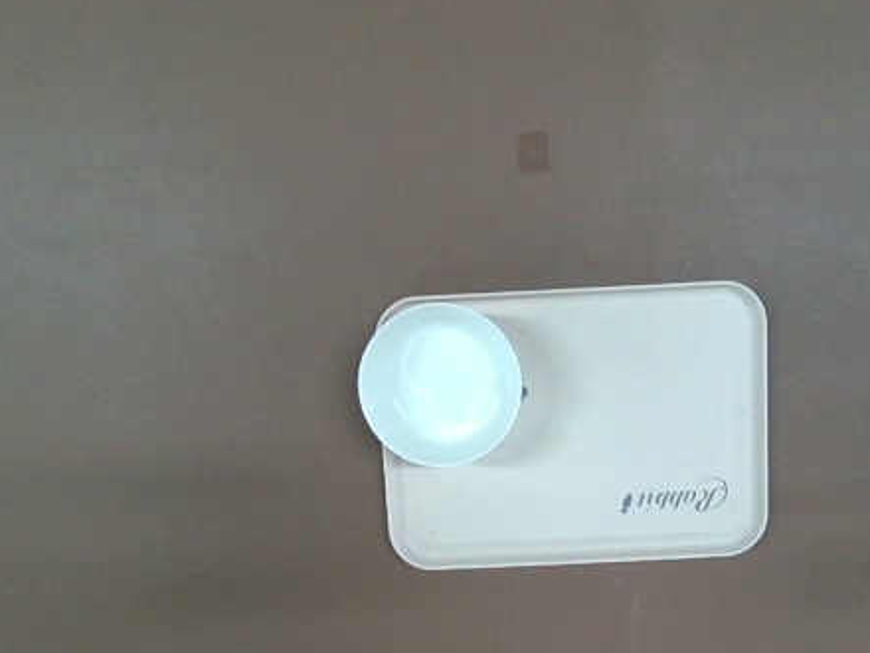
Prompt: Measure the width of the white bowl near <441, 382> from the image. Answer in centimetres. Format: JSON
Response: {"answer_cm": 12.1}

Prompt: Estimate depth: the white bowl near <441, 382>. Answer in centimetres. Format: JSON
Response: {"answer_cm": 59.4}

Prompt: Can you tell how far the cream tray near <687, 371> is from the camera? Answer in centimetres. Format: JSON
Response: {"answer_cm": 60.8}

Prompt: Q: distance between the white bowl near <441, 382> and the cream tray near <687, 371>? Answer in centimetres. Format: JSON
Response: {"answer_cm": 19.4}

